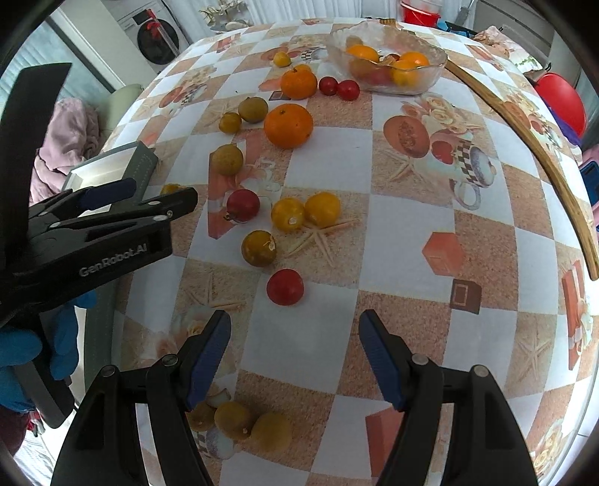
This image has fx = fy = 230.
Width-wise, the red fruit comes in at two centimetres.
